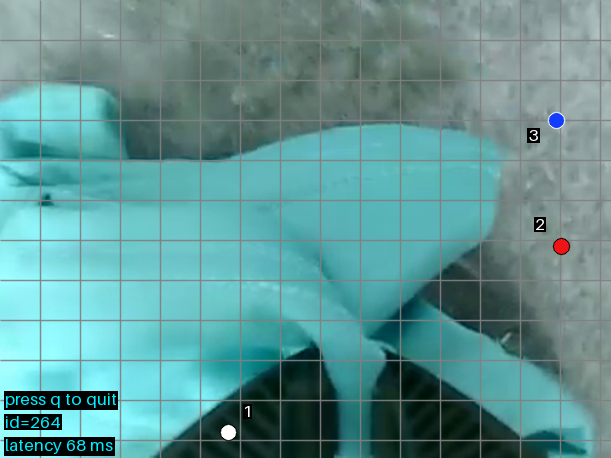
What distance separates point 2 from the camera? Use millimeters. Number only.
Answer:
173
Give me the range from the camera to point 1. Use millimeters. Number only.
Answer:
108
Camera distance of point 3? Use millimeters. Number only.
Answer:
169
